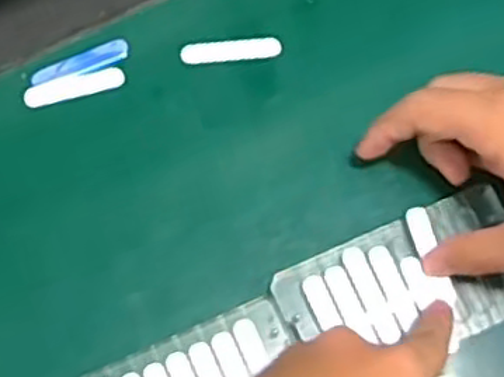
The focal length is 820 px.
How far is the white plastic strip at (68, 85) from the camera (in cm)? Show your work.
Edge pixels: (23, 98), (124, 74)
Real size ≈ 5.4 cm
Size in the image = √((124 - 23)² + (98 - 74)²) = 104 px
Depth = focal length × real size / size in the image = 820 × 5.4 / 104 = 42.6 cm
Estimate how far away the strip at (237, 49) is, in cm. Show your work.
Edge pixels: (179, 55), (282, 46)
Real size ≈ 5.4 cm
Size in the image = √((282 - 179)² + (55 - 46)²) = 103 px
Depth = focal length × real size / size in the image = 820 × 5.4 / 103 = 43.0 cm
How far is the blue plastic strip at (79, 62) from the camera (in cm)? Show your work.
Edge pixels: (31, 85), (129, 46)
Real size ≈ 5.5 cm
Size in the image = √((129 - 31)² + (85 - 46)²) = 105 px
Depth = focal length × real size / size in the image = 820 × 5.5 / 105 = 43.0 cm
